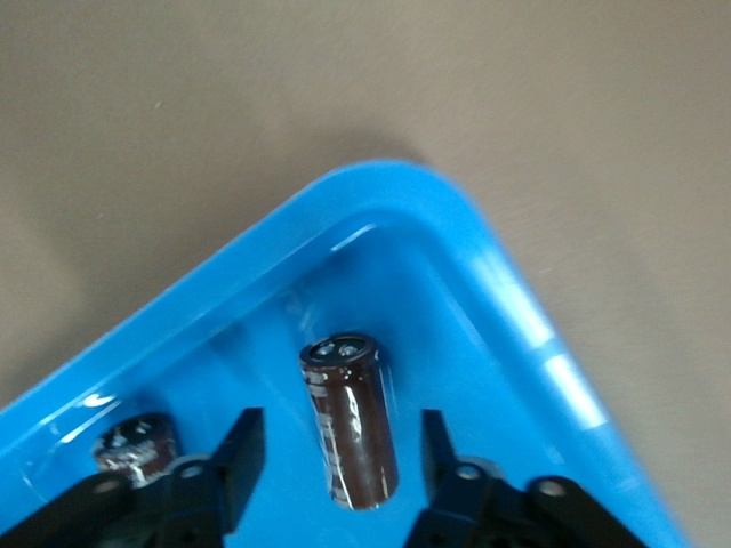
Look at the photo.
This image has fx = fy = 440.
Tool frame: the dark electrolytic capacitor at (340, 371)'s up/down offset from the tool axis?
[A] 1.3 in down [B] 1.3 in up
B
